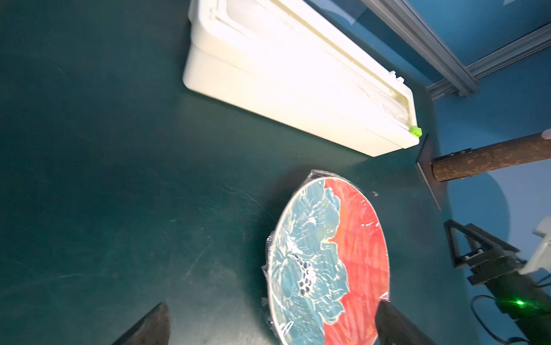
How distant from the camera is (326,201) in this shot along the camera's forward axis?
0.27 m

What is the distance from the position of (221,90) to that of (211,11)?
6.7 cm

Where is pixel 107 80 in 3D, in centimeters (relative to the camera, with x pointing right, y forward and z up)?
(-14.0, 17.3, 7.1)

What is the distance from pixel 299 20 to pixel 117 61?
17.0 cm

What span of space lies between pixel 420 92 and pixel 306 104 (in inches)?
21.04

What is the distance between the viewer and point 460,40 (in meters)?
0.49

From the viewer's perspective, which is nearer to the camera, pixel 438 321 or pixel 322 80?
pixel 322 80

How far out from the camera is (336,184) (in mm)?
268

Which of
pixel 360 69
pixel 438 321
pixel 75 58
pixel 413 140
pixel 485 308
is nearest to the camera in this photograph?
pixel 75 58

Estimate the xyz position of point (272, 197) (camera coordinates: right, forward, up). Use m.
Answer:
(-0.003, 0.240, -0.029)

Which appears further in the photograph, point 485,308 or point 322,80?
point 485,308

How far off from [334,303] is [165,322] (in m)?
0.22

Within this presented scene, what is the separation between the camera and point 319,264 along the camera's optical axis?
24.5cm

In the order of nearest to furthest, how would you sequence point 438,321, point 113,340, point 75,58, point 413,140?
point 113,340 < point 75,58 < point 413,140 < point 438,321

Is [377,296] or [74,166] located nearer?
[74,166]

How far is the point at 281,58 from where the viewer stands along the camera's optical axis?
189 millimetres

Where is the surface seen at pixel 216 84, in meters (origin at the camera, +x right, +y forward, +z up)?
(-0.058, 0.207, 0.081)

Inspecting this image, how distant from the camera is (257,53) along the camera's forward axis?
6.88 inches

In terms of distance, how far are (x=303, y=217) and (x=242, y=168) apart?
0.09 metres

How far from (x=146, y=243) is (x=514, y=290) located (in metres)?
0.49

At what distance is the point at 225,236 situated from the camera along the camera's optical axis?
0.20 metres

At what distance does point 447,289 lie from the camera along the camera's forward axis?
45.8 cm

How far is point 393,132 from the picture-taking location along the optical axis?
0.949 feet
